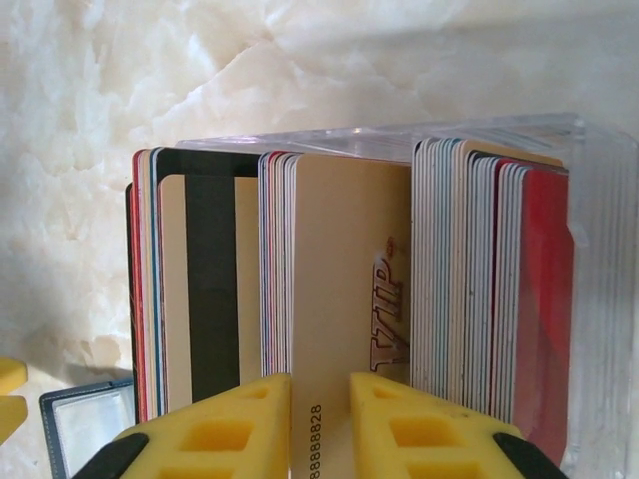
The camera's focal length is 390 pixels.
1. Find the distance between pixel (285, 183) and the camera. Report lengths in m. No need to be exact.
approx. 0.08 metres
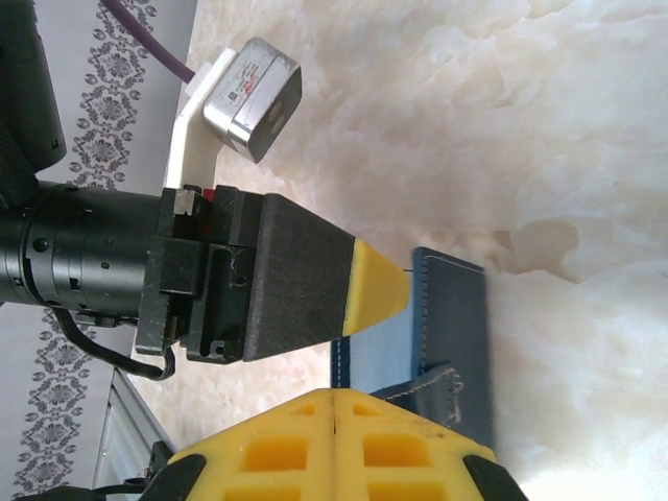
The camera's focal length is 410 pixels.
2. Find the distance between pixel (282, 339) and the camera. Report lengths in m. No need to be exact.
approx. 0.14 metres
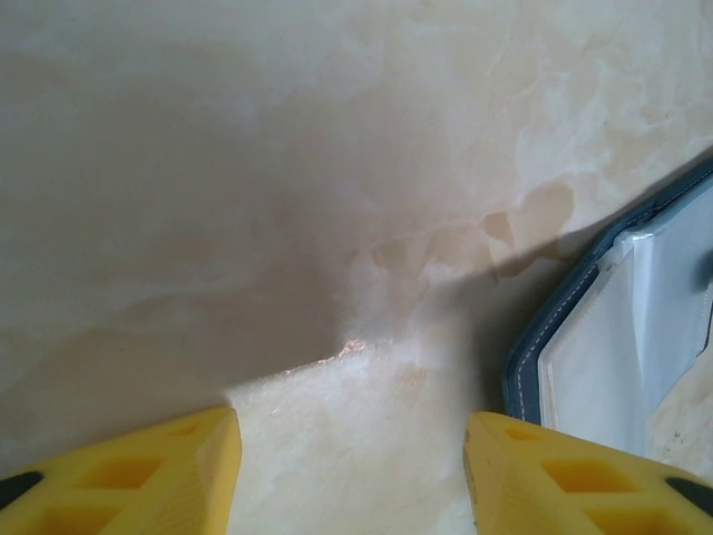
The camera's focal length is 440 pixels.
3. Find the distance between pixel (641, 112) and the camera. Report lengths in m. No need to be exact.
approx. 0.14 metres
